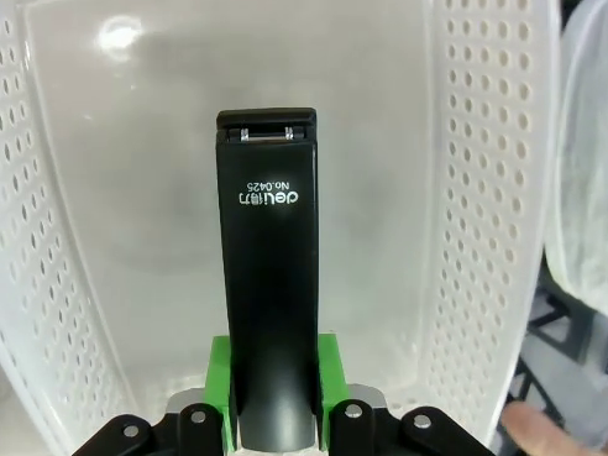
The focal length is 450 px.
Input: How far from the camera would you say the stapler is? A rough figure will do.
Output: 13 centimeters
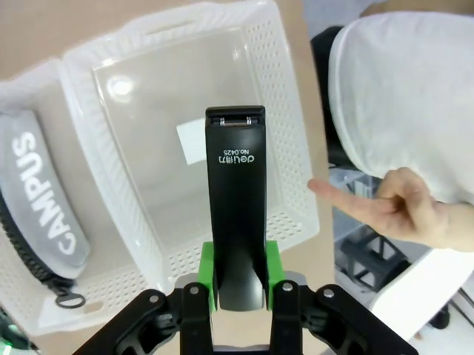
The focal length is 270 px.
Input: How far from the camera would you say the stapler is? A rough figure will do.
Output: 13 centimeters
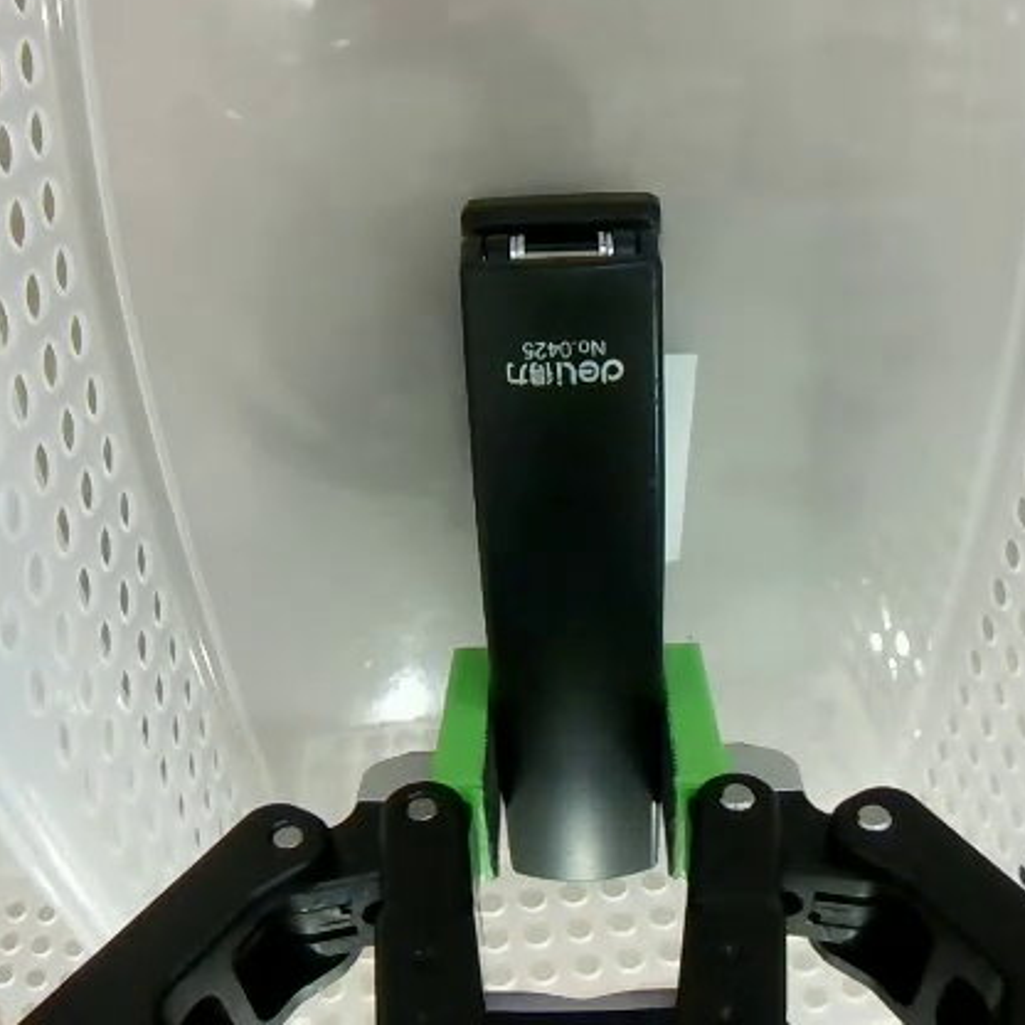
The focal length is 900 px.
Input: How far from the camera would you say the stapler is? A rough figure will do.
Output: 13 centimeters
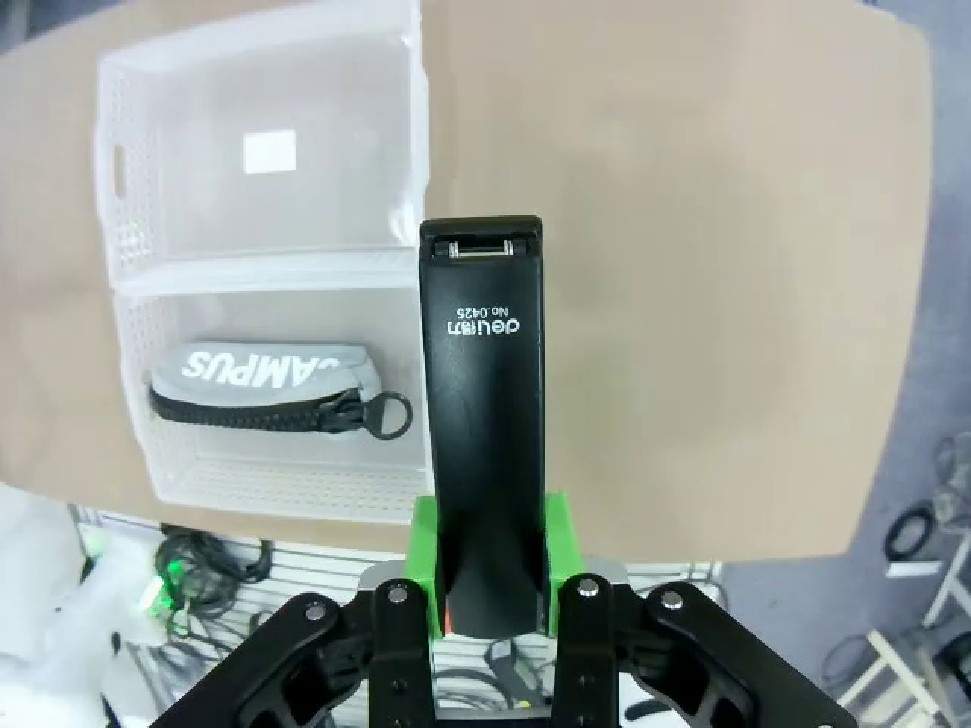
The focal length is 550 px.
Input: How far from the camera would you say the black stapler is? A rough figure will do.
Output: 13 centimeters
